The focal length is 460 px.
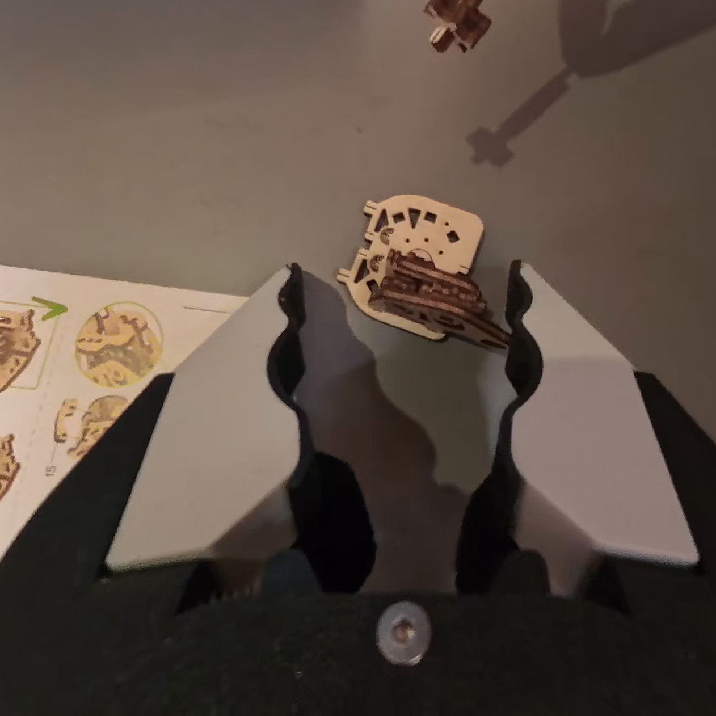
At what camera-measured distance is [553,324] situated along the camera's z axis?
10.1 cm

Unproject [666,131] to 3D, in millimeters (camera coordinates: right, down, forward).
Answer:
(115, -84, 149)

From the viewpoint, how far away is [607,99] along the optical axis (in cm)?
15.1

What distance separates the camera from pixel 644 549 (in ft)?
0.197

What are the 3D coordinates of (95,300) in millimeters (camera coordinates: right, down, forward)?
(-82, -20, 155)

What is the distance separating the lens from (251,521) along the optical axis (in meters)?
0.070

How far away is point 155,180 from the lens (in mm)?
159

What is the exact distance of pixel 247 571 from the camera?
0.072m

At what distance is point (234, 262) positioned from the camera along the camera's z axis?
156 mm

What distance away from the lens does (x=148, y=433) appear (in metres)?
0.085

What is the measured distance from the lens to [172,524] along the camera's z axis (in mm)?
71

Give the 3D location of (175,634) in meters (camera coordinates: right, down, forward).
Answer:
(-0.019, 0.029, 0.055)
